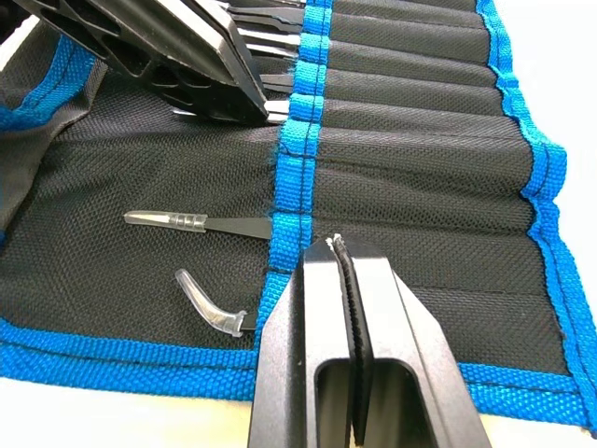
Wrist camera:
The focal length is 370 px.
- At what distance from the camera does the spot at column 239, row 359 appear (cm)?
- 9.0 cm.
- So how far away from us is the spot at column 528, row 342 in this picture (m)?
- 0.095 m.
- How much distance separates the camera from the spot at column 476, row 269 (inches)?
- 4.2 in.
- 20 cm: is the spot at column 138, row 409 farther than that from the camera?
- No.
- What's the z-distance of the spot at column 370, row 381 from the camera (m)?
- 0.060 m.
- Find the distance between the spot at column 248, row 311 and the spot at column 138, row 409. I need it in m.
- 0.034 m.
